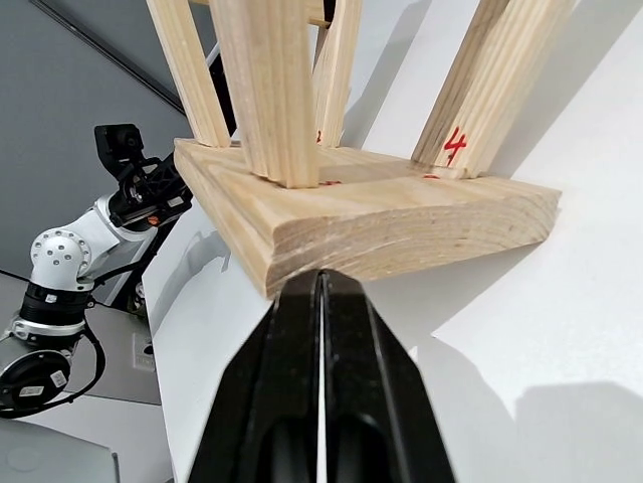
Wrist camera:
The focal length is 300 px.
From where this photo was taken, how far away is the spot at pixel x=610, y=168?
14.0cm

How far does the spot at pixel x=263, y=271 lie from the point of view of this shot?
9.7cm

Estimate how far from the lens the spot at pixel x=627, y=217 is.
12.8cm

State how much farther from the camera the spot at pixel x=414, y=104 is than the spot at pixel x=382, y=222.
15.9cm

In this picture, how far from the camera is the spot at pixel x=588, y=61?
17.0cm

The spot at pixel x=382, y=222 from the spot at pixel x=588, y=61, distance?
17.6cm

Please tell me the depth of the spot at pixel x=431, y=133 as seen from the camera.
17.4cm

